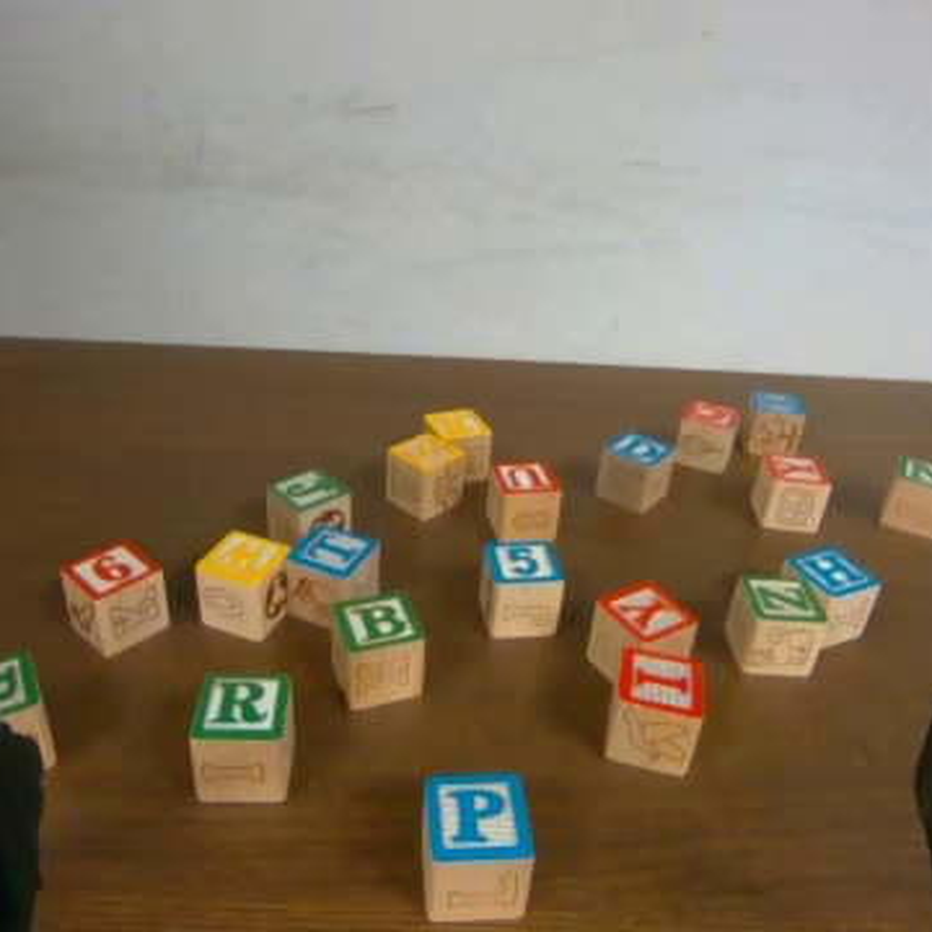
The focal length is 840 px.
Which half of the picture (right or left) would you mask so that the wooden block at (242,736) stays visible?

Right.

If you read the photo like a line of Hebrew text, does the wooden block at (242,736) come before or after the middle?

After.

